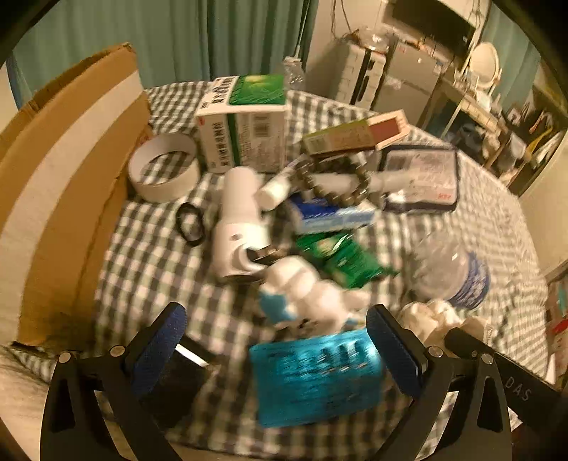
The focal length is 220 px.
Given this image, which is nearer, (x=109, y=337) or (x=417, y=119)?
(x=109, y=337)

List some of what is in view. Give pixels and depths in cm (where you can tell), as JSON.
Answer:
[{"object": "open brown cardboard box", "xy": [60, 199]}, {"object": "blue star", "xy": [276, 306], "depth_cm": 13.2}]

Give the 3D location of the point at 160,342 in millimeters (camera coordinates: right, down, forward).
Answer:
(-48, 41, 74)

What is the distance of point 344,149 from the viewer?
0.195m

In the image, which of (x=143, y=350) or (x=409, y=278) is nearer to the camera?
(x=143, y=350)

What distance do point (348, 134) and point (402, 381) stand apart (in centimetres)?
19.5

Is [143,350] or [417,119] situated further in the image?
[417,119]

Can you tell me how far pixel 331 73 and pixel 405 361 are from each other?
187.8cm

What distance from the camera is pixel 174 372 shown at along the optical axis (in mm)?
125

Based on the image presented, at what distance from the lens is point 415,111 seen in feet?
3.696

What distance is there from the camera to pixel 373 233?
0.199 metres

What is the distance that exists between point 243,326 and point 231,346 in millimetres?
18

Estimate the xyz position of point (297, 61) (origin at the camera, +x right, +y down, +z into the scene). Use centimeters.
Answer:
(12.9, -110.5, 97.9)

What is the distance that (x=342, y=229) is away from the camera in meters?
0.176

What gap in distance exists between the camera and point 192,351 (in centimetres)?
13.2

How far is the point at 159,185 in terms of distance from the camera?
17.8 centimetres

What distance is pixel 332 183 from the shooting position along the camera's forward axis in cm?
17.9

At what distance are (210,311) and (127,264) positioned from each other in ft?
0.297
